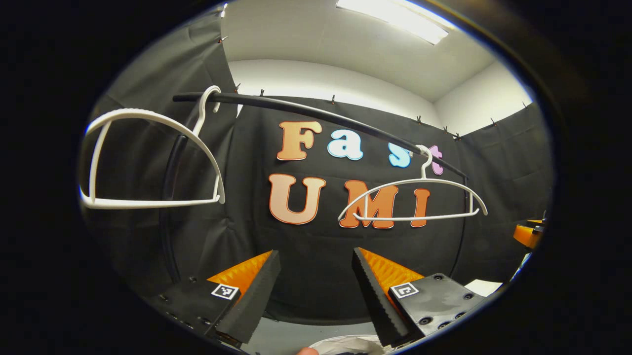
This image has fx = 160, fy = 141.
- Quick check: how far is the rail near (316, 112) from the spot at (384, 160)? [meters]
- About 0.835 meters
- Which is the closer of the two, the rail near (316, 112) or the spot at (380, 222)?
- The rail near (316, 112)
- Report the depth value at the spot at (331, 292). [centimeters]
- About 77.1 centimeters
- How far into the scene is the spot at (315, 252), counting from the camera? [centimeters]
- About 82.8 centimeters
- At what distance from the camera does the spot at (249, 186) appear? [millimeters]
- About 913 millimeters
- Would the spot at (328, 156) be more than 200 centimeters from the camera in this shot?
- No
